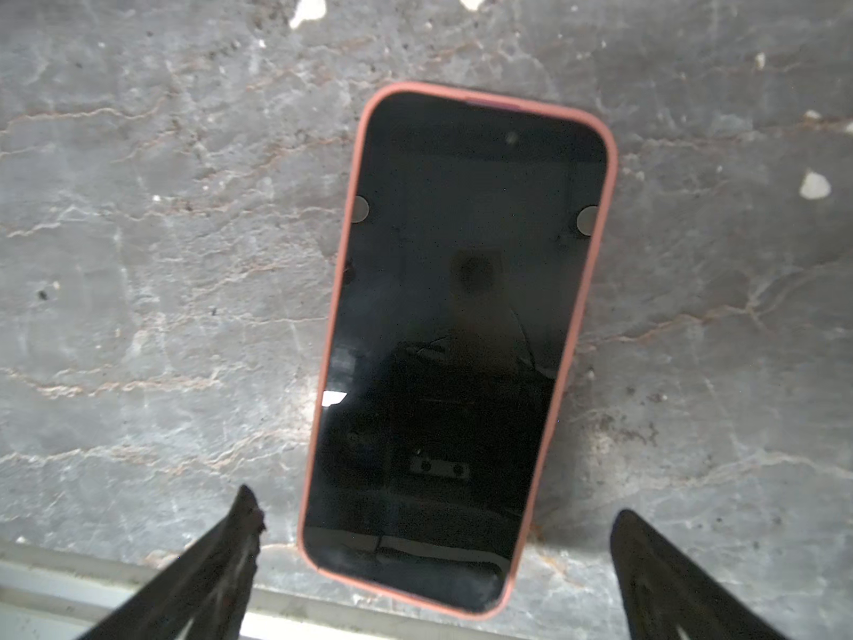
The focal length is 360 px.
The gripper is lined up with the salmon-pink phone case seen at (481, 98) once it moves 0.01 m to the right and 0.09 m up.
